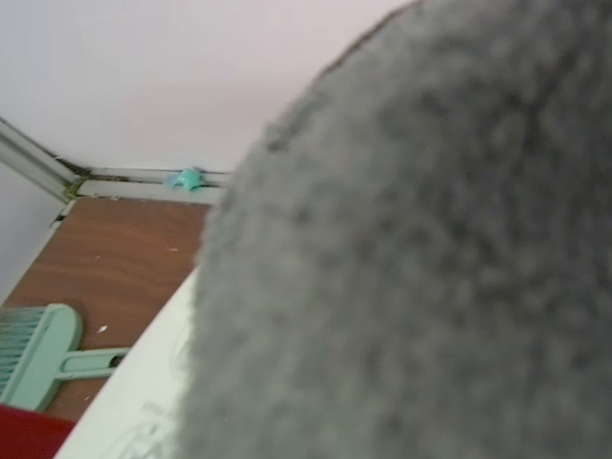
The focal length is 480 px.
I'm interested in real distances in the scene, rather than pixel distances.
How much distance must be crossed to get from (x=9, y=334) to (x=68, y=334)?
0.083 m

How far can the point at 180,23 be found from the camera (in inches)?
15.69

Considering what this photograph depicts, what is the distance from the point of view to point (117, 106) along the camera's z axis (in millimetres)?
549

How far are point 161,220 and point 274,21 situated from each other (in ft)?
1.086

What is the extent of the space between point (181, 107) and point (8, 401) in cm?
30.4

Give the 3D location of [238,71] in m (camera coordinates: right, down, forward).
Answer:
(-0.048, -0.118, 0.412)

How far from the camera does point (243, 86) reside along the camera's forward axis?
426mm

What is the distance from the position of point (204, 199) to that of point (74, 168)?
0.221 m

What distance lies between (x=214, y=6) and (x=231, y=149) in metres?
0.180

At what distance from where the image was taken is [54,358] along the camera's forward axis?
22.21 inches

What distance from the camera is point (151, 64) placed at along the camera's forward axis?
461 millimetres

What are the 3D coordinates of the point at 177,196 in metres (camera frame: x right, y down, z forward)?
(-0.139, -0.038, 0.639)

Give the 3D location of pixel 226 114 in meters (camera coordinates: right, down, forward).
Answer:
(-0.065, -0.098, 0.475)

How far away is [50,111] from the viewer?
62.1cm

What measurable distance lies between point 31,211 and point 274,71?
18.39 inches

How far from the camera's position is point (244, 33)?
0.372 metres

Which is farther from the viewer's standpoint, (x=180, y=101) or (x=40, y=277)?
(x=40, y=277)

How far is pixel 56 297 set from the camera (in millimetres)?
635

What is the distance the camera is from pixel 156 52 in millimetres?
444
